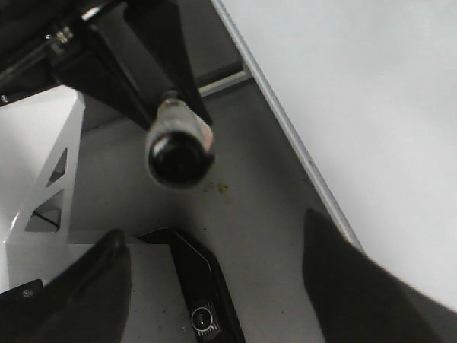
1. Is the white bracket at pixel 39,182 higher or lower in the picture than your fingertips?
higher
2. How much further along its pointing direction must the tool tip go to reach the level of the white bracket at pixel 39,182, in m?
0.330 m
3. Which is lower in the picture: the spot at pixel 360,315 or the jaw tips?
the spot at pixel 360,315
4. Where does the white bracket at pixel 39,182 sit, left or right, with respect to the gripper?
left
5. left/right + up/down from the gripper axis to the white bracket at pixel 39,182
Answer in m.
left 0.222 m, down 0.132 m
